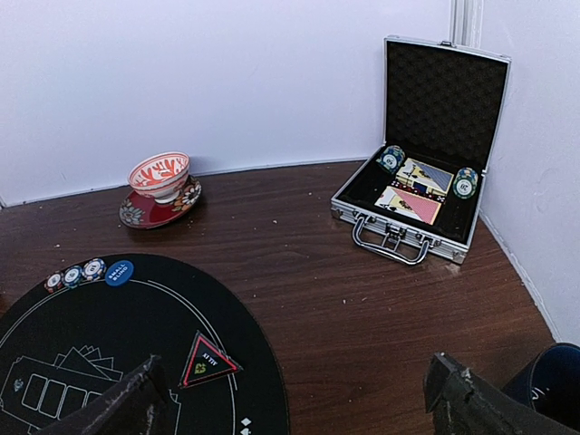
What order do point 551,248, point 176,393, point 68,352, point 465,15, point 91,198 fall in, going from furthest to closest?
point 91,198
point 465,15
point 551,248
point 68,352
point 176,393

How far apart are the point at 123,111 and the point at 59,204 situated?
278mm

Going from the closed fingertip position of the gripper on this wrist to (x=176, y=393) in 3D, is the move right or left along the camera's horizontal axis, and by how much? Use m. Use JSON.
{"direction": "left", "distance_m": 0.122}

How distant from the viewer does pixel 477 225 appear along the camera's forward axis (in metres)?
0.420

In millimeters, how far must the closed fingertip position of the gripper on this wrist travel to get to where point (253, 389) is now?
213

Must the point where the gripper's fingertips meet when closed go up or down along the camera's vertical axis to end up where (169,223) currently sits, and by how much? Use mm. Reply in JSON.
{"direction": "up", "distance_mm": 40}

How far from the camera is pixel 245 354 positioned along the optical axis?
0.974 ft

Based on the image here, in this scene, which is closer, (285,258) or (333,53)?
(285,258)

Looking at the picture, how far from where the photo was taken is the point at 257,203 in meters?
0.503

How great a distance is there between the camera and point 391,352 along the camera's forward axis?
288 mm

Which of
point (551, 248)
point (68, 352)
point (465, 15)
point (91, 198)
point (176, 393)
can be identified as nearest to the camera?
point (176, 393)

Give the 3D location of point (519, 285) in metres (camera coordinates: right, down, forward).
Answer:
(0.298, 0.093, 0.325)

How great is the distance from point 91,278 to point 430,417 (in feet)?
1.521

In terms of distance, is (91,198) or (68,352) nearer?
(68,352)

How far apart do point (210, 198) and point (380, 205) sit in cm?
28.6

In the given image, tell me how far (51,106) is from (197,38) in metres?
0.358

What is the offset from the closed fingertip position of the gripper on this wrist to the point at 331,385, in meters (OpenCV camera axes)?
(0.034, 0.111, 0.174)

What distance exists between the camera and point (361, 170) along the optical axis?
0.499 metres

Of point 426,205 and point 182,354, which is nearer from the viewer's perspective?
point 182,354

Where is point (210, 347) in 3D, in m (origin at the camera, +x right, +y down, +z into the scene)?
(-0.089, 0.142, 0.299)

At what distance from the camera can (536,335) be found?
26.6cm

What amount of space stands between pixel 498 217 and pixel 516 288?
0.613 ft

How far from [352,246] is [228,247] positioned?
17.2cm

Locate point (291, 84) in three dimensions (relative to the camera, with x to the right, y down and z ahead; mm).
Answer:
(-6, -235, 522)

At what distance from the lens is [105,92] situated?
0.489 metres

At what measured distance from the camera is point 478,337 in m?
0.282

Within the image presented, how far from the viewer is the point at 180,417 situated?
0.241 metres
